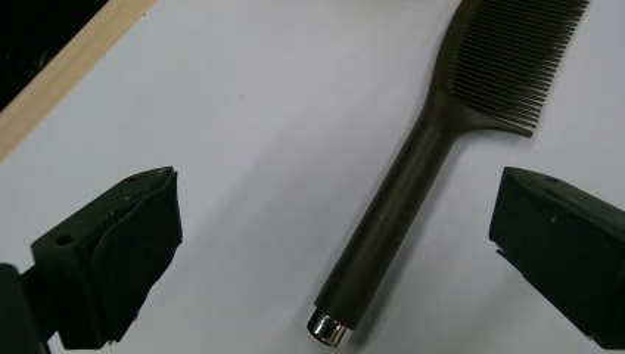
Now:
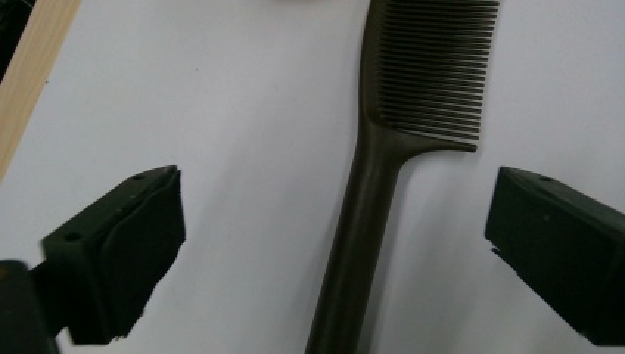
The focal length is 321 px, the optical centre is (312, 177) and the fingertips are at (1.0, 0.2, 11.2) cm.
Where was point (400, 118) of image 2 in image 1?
[467, 93]
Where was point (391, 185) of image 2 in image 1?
[442, 156]
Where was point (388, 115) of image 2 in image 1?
[457, 87]
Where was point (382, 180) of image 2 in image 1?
[438, 144]
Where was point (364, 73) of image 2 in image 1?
[444, 50]
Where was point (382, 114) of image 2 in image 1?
[452, 85]
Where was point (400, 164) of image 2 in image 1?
[457, 135]
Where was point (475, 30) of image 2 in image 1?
[557, 28]
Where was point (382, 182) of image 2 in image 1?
[437, 145]
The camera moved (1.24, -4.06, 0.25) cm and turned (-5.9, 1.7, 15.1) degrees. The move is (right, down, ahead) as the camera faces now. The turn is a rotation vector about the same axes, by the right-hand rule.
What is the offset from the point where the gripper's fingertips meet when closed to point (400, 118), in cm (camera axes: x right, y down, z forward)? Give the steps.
Same point in image 1: (467, 93)
Lens distortion: small
With the camera's turn undone = (467, 93) rotated by (5.9, -1.7, -15.1) degrees = (429, 20)
Shift in y = 20 - 118 = -98 px
Pixels from centre = 20 - 177 = -157 px
Depth = (focal length * move down - pixels from centre * move ahead) / shift = (321 * (-4.06) - (-157) * 0.25) / (-98) = (-1303.26 - (-39.25)) / (-98) = -1264.01 / (-98) = 12.9 cm
Right of the camera = (x - centre x) * depth / focal length = (400 - 312) * 12.9 / 321 = 3.5 cm
Down from the camera = (y - centre y) * depth / focal length = (118 - 177) * 12.9 / 321 = -2.4 cm
From the fingertips = (right, down, depth) - fingertips = (3.5, -2.4, 12.9) - (1.0, 0.2, 11.2) = (2.5, -2.6, 1.7) cm
Between the fingers? no
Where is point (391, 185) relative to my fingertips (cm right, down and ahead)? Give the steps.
Same point in image 1: (442, 156)
Lens distortion: small
With the camera's turn undone = (442, 156) rotated by (5.9, -1.7, -15.1) degrees = (419, 91)
Shift in y = 91 - 185 = -94 px
Pixels from centre = 91 - 177 = -86 px
Depth = (focal length * move down - pixels from centre * move ahead) / shift = (321 * (-4.06) - (-86) * 0.25) / (-94) = (-1303.26 - (-21.5)) / (-94) = -1281.76 / (-94) = 13.6 cm
Right of the camera = (x - centre x) * depth / focal length = (391 - 312) * 13.6 / 321 = 3.3 cm
Down from the camera = (y - centre y) * depth / focal length = (185 - 177) * 13.6 / 321 = 0.3 cm
From the fingertips = (right, down, depth) - fingertips = (3.3, 0.3, 13.6) - (1.0, 0.2, 11.2) = (2.3, 0.1, 2.4) cm
Between the fingers? no
